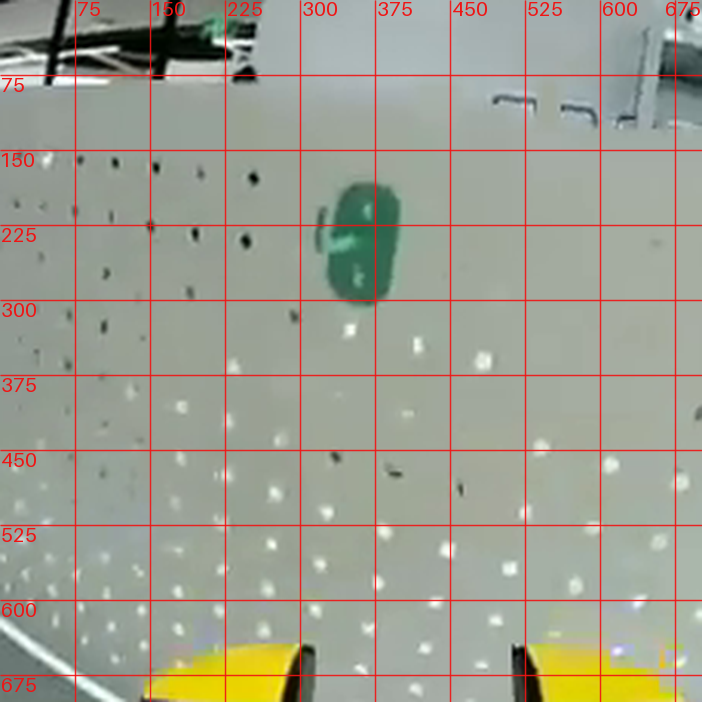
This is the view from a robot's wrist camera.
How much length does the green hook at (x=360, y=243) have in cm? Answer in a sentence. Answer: At full length, the green hook at (x=360, y=243) measures close to 4.5 centimeters.
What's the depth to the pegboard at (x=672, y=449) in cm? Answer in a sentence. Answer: The z-distance from the camera to the pegboard at (x=672, y=449) is 20.8 centimeters.
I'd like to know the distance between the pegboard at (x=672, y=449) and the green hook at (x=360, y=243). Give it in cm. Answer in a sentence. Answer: The Euclidean distance from the pegboard at (x=672, y=449) to the green hook at (x=360, y=243) measures 13.3 centimeters.
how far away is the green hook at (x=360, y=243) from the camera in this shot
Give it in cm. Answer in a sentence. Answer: The range from the camera to the green hook at (x=360, y=243) is 23.3 centimeters.
